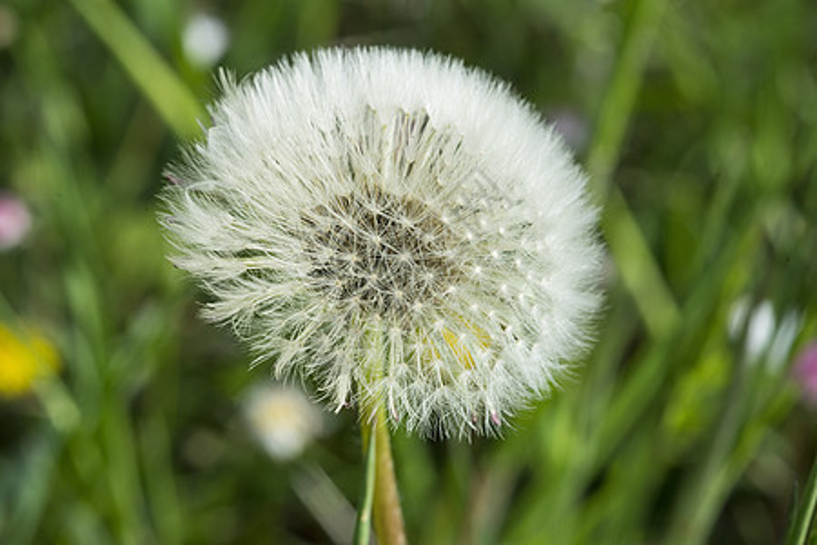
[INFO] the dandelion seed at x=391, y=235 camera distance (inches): 6.7
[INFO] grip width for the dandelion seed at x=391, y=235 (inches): 1.8
